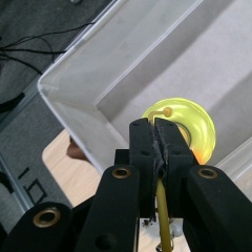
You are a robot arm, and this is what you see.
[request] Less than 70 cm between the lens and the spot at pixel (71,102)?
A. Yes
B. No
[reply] A.
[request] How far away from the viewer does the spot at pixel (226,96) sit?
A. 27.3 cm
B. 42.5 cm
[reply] B.
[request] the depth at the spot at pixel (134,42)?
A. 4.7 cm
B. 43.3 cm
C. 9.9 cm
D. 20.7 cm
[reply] B.
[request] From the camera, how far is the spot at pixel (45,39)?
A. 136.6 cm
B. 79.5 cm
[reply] A.
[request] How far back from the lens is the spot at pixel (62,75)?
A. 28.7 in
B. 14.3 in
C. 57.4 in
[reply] B.
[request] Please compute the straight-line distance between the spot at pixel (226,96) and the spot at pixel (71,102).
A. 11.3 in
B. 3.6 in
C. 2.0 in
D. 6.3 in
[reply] A.
